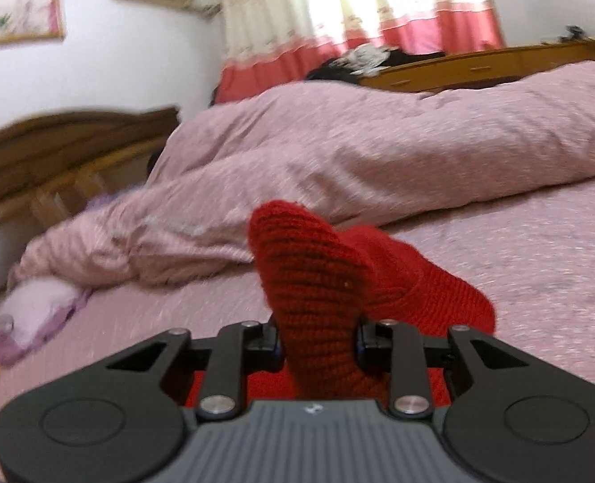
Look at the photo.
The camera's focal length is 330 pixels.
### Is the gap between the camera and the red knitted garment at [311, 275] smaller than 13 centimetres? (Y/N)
Y

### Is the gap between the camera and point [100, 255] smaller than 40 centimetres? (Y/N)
N

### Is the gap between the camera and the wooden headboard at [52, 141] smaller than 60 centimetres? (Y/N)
N

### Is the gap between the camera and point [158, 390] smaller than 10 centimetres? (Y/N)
Y

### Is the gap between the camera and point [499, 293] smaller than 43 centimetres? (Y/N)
Y

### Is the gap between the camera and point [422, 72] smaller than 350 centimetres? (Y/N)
Y

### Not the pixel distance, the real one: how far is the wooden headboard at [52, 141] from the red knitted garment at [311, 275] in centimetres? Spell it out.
One hundred fifty-six centimetres

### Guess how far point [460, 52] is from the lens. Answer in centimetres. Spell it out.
One hundred eighty-nine centimetres

